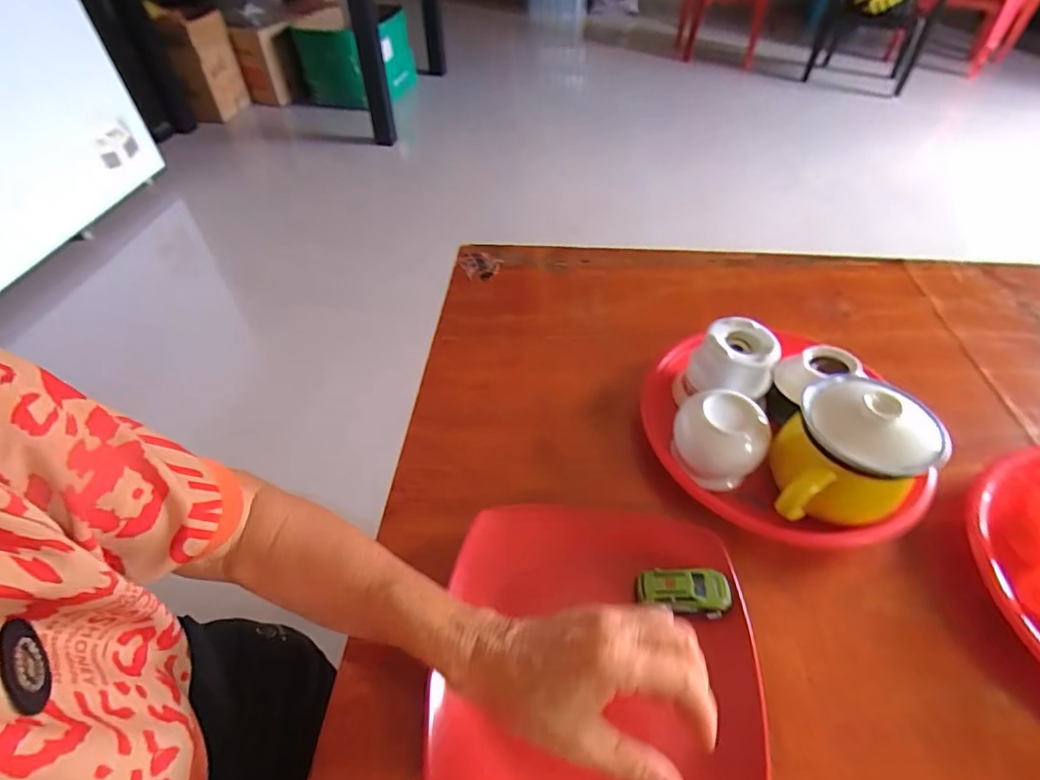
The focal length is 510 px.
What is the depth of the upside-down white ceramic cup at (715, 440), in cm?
43.0
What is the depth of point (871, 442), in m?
0.350
